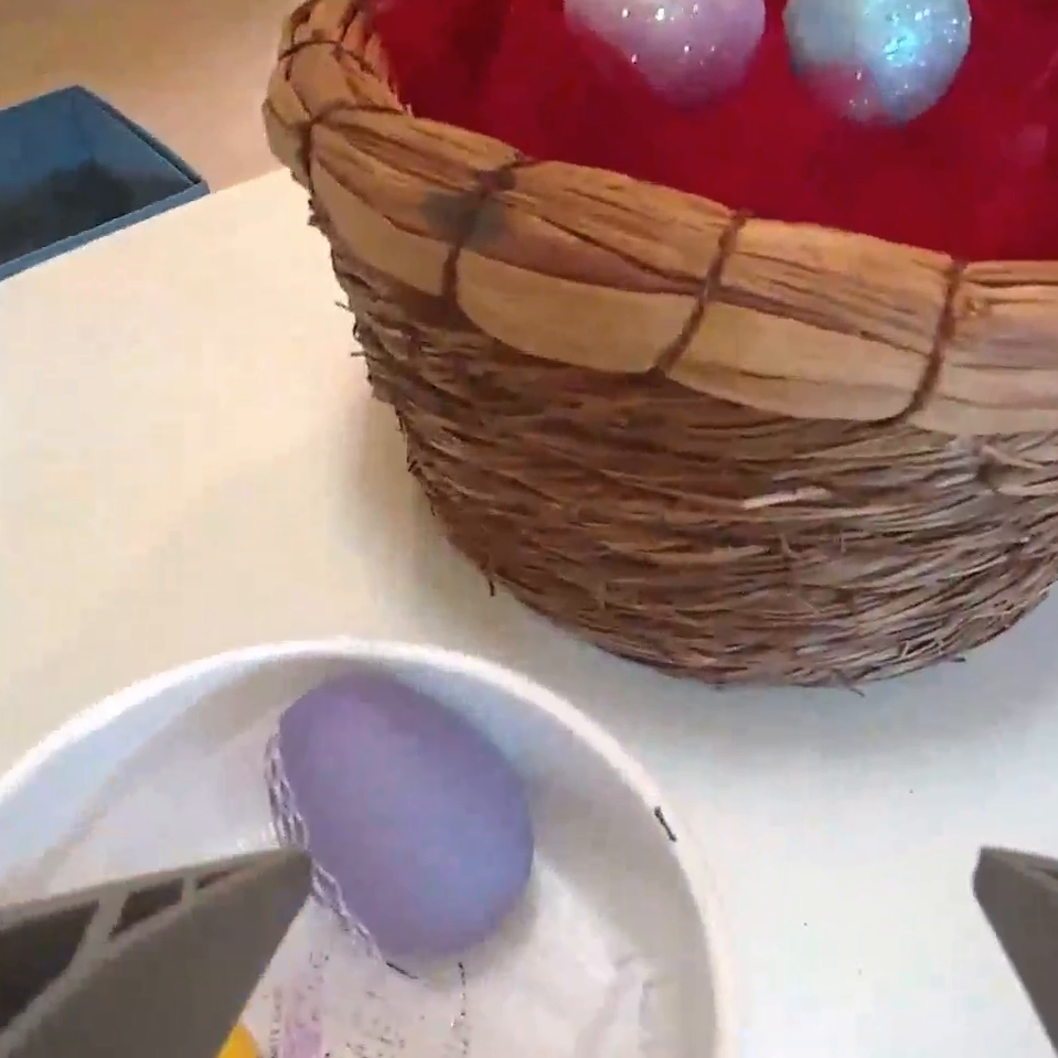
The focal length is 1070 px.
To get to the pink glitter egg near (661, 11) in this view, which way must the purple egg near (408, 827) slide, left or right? right
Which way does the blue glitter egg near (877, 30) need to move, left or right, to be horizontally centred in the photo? left
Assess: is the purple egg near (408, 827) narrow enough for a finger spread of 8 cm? yes
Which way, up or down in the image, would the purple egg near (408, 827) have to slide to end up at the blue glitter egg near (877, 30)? up
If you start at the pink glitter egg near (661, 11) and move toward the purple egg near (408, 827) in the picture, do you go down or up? down
